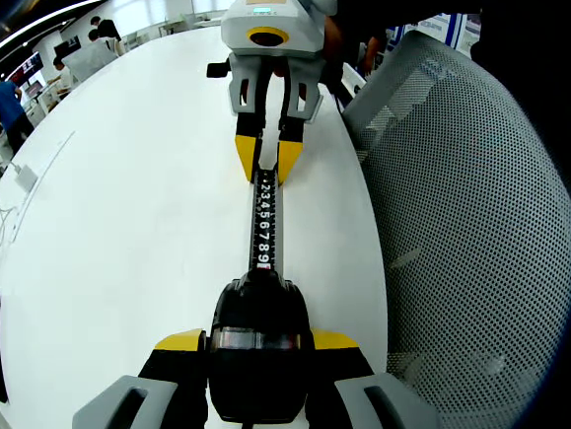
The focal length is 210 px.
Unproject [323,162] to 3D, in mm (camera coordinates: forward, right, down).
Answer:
(239, 45, -61)

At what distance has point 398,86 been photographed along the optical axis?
0.721 feet

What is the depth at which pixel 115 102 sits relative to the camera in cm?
32.6

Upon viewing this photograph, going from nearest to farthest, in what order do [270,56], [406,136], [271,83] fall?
[270,56], [406,136], [271,83]

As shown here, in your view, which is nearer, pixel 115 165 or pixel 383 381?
pixel 383 381

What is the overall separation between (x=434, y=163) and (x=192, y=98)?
1.234 feet

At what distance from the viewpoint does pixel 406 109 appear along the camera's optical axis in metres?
0.21

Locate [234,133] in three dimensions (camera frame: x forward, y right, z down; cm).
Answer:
(25.4, -6.5, -10.6)

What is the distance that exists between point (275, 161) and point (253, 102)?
0.243 feet

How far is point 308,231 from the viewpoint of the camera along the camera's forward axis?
19.0cm

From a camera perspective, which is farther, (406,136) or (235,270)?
(406,136)

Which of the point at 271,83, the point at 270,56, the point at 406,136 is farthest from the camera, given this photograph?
the point at 271,83

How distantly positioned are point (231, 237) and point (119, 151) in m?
0.23

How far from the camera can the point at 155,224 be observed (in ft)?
0.58

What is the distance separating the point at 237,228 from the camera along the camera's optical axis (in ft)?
0.61

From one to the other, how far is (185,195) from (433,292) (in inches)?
10.06

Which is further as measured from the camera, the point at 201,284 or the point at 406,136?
the point at 406,136

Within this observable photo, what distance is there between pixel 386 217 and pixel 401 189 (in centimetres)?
3.7

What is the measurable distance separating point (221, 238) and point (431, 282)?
0.640 feet

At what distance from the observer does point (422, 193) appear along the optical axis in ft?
0.60

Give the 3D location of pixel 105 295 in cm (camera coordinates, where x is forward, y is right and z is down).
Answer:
(13.3, -17.0, 7.5)

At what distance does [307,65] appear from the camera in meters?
0.16

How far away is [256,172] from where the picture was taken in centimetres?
21.2
